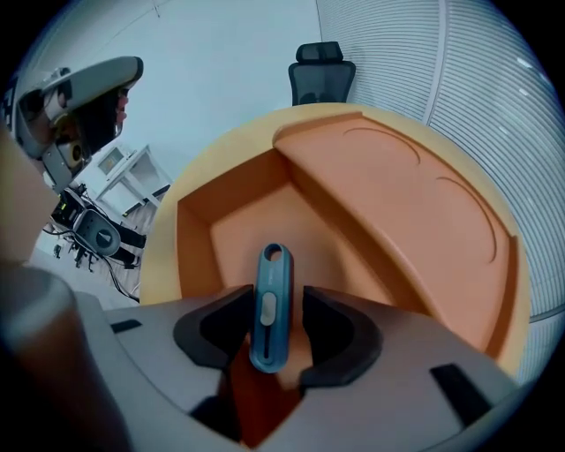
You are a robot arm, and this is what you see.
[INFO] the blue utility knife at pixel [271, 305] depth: 8.9 cm
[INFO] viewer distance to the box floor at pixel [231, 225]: 16.2 cm
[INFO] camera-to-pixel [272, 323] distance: 8.2 cm
